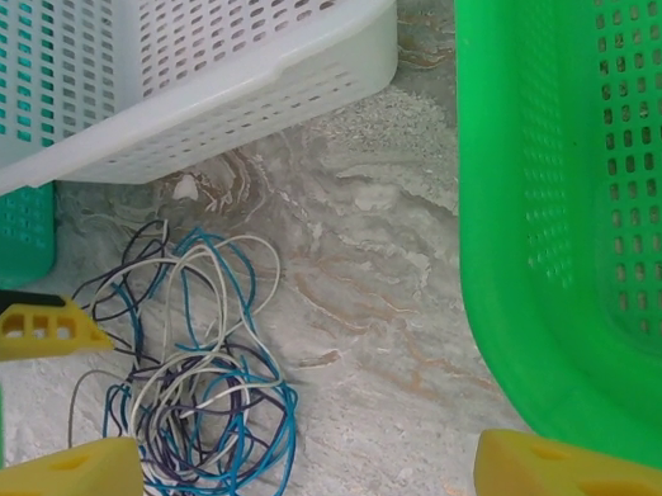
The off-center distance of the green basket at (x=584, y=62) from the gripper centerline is 12.8 centimetres to the right.
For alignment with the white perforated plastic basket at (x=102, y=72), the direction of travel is left.
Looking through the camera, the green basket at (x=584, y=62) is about 22.4 centimetres away.
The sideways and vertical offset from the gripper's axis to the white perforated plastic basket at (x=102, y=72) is 14.2 centimetres to the left and 4.9 centimetres up.
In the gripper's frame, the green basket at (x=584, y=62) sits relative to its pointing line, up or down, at 6.2 centimetres up.
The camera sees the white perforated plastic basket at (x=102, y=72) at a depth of 34.8 centimetres.
